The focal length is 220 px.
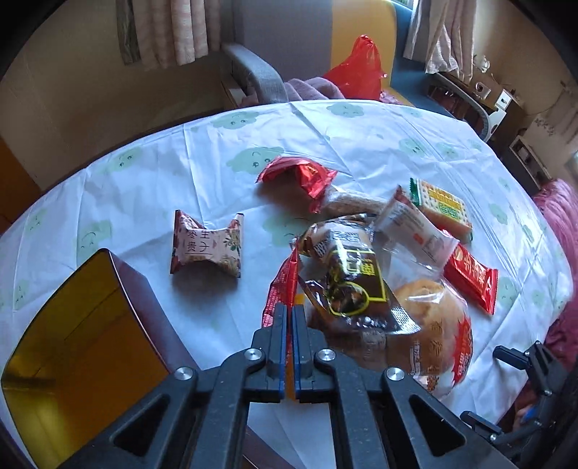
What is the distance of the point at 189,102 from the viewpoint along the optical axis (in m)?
0.907

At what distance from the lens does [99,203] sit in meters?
0.194

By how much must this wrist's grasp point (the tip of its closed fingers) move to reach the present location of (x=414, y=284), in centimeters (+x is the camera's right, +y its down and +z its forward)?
(8.6, -1.3, 0.0)

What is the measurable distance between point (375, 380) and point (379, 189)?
8.61 inches

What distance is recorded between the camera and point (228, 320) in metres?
0.159

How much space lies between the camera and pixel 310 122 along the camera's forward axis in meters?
0.274

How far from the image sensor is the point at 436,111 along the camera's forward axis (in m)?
0.828

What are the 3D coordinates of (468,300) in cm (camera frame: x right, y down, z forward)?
(20.1, 5.4, 18.0)

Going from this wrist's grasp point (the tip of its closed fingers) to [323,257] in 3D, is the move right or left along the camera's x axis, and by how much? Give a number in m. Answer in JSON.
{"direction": "right", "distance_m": 0.025}

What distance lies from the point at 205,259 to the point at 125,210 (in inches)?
5.19

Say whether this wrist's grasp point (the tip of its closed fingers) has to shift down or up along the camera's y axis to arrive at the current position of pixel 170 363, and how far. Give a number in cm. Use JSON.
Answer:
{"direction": "down", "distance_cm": 2.6}

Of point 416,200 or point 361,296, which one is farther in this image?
point 416,200

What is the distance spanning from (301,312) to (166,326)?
102 mm

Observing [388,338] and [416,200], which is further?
[416,200]

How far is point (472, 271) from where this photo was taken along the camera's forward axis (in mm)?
180

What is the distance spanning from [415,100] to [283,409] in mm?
1349

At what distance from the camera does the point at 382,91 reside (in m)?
0.715

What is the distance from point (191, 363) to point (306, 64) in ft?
3.371

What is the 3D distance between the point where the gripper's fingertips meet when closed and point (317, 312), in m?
0.020

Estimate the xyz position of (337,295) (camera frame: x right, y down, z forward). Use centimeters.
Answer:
(3.0, 2.6, 12.6)

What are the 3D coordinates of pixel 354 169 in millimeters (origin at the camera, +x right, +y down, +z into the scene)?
(80, -97, 242)

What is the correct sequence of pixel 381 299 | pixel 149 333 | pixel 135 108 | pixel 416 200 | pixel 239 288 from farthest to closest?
pixel 135 108 → pixel 416 200 → pixel 239 288 → pixel 381 299 → pixel 149 333

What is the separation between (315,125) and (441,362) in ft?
0.999

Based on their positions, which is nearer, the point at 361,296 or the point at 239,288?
the point at 361,296

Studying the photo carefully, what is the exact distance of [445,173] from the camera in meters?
0.266

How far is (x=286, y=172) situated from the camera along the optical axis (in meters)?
0.229

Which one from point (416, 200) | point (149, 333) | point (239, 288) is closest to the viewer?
point (149, 333)
